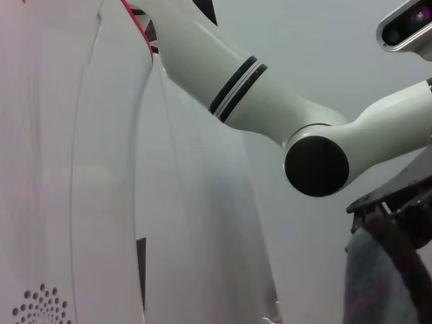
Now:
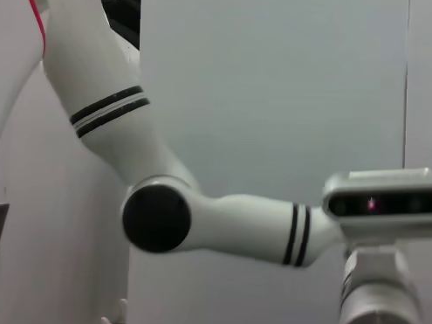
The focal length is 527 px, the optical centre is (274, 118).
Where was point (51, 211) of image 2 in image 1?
[179, 240]
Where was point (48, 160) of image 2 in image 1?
[165, 193]
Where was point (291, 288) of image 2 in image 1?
out of view
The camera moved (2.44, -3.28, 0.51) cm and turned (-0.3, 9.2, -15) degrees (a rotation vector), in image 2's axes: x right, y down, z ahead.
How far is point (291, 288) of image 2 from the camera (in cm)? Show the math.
Match in image 1: out of view, so can't triangulate
Depth: about 72.8 cm
